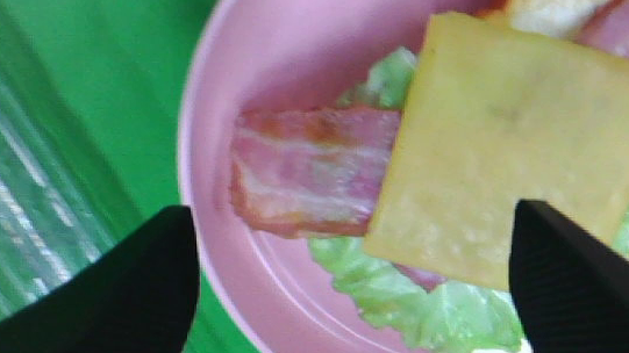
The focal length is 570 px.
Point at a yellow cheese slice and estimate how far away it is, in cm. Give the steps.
Position in the image: (515, 115)
Endpoints: (482, 285), (555, 39)
Size in the image = sqrt((555 - 482)^2 + (285 - 39)^2) = 257 px
Actual size: about 8.7 cm
Distance = focal length * actual size / size in the image = 570 * 8.7 / 257 = 19.3 cm
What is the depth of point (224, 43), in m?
0.186
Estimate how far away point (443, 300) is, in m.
0.208
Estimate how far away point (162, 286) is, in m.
0.099
